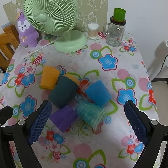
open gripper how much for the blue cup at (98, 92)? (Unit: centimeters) Roughly 5.9 centimeters.
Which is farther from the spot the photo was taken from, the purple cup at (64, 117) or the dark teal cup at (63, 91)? The dark teal cup.
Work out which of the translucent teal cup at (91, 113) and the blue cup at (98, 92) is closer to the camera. The translucent teal cup.
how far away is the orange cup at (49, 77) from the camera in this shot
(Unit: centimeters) Roughly 33.9 centimeters.
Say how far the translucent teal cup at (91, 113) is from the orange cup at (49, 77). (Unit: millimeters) Roughly 190 millimeters.
